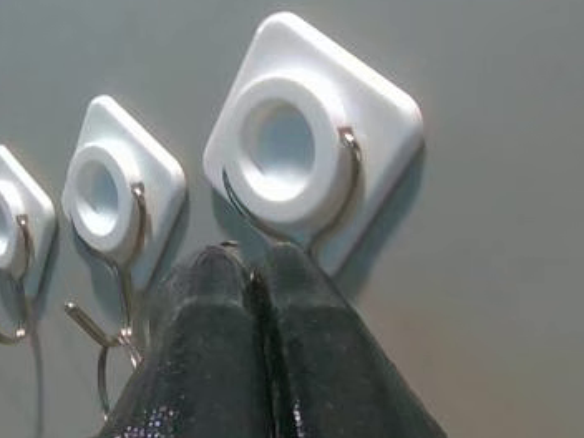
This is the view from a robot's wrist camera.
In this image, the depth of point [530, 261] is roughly 4 in.
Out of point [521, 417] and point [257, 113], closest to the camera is point [521, 417].
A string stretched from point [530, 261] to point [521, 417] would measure 1 in.
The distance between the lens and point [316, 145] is 5 in.
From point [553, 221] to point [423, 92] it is 1 in.
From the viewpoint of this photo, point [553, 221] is 4 in away.
